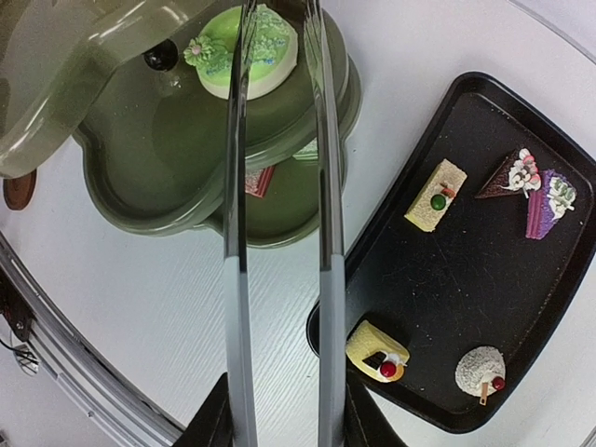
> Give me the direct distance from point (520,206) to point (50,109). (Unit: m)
0.384
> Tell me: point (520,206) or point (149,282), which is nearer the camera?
point (520,206)
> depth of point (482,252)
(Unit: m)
0.291
